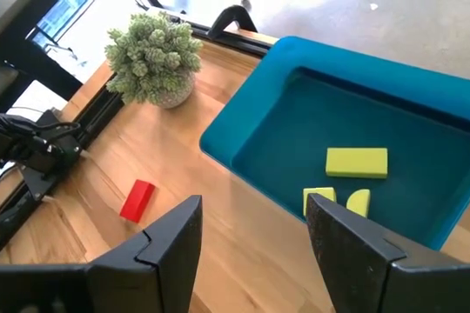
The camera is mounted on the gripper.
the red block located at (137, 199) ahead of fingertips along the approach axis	27 cm
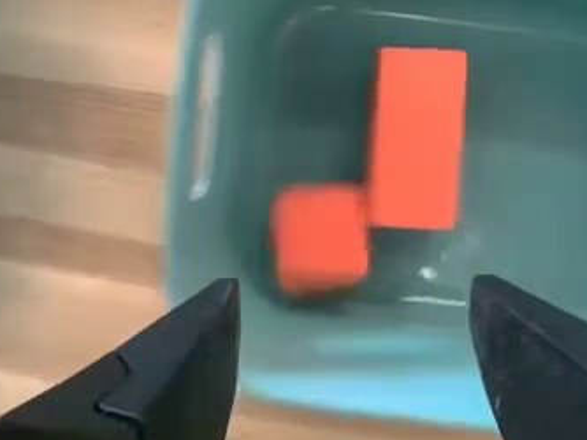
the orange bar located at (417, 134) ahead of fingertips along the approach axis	9 cm
